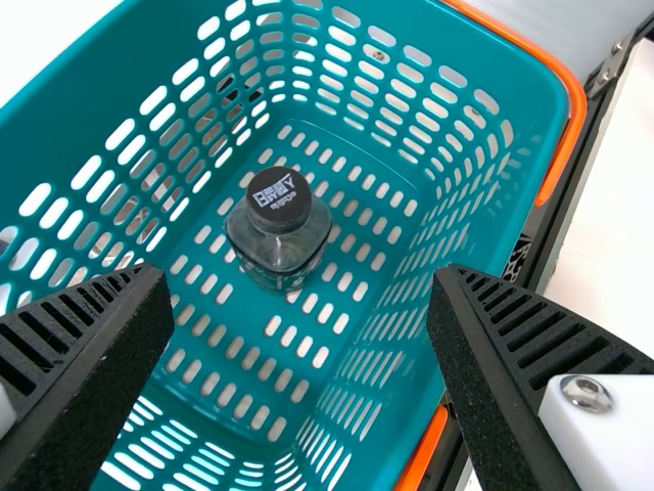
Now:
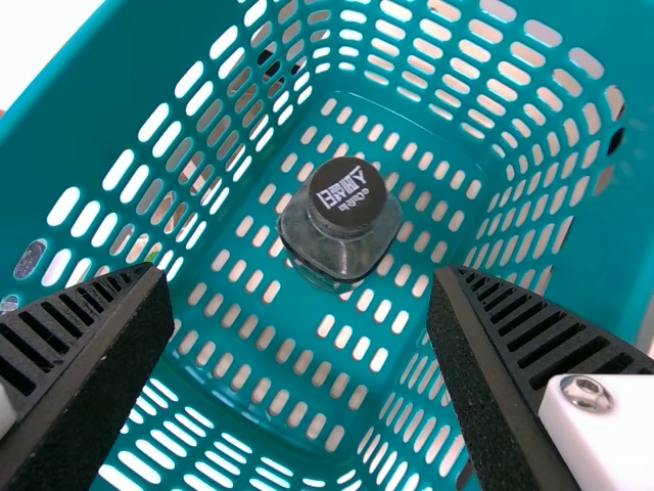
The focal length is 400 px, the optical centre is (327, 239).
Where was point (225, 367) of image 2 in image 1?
[177, 362]
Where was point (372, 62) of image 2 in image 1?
[321, 95]
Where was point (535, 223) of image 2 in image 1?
[448, 231]
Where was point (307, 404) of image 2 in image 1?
[252, 397]
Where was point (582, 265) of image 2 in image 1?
[467, 257]
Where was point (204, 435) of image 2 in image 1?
[153, 420]
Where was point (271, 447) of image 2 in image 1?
[216, 435]
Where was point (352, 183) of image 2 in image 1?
[282, 187]
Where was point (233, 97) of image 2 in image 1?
[194, 118]
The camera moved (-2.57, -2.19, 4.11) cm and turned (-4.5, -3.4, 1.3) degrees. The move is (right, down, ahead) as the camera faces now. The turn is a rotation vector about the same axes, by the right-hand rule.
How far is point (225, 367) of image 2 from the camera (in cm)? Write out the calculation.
In image 1: (177, 362)
Lens distortion: small
Corrected for the turn = (177, 362) rotated by (4.5, 3.4, -1.3) degrees = (209, 329)
Shift in y = 329 − 367 = -38 px
Pixels from centre = 329 − 239 = 90 px
Depth = (focal length × move down − pixels from centre × move ahead) ÷ shift = (400 × (-2.19) − 90 × 4.11) ÷ (-38) = (-876 − 369.9) ÷ (-38) = -1245.9 ÷ (-38) = 32.8 cm
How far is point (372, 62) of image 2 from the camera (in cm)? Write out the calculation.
In image 1: (321, 95)
Lens distortion: small
Corrected for the turn = (321, 95) rotated by (4.5, 3.4, -1.3) degrees = (341, 58)
Shift in x = 341 − 372 = -31 px
Pixels from centre = 341 − 327 = 14 px
Depth = (focal length × move right − pixels from centre × move ahead) ÷ shift = (400 × (-2.57) − 14 × 4.11) ÷ (-31) = (-1028 − 57.54) ÷ (-31) = -1085.54 ÷ (-31) = 35.0 cm
